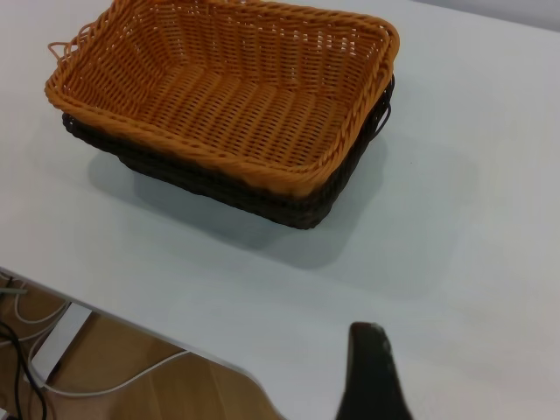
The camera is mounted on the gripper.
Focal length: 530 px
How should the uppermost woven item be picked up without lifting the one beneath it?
Grip its rim and lift gently

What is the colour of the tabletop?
White

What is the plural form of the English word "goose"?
Geese

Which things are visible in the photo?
Stacked woven baskets, a white table, cables

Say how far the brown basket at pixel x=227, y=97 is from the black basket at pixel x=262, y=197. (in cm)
My estimate is 17.5 cm.

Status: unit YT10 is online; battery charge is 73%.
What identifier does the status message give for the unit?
YT10

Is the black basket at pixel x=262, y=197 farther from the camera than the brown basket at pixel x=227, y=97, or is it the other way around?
The brown basket is farther.

